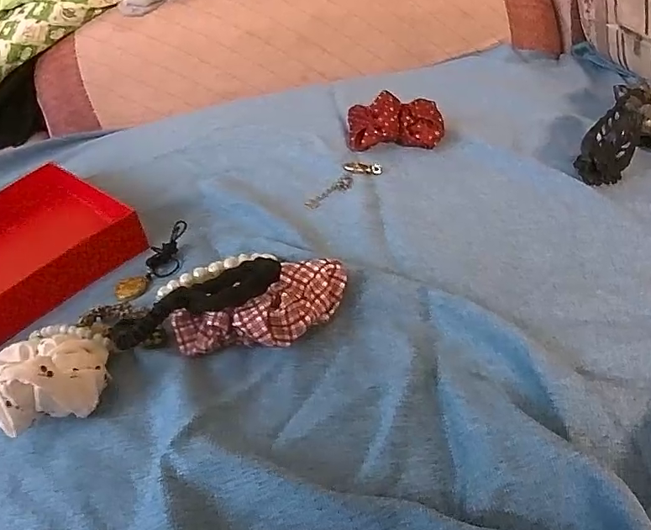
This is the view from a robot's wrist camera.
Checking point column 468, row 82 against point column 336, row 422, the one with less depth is point column 336, row 422.
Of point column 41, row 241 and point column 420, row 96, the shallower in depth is point column 41, row 241.
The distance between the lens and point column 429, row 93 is 587 mm.
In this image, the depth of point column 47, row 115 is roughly 731 mm.
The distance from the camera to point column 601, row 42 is 647 mm.
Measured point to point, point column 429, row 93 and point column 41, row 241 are 452 mm apart.
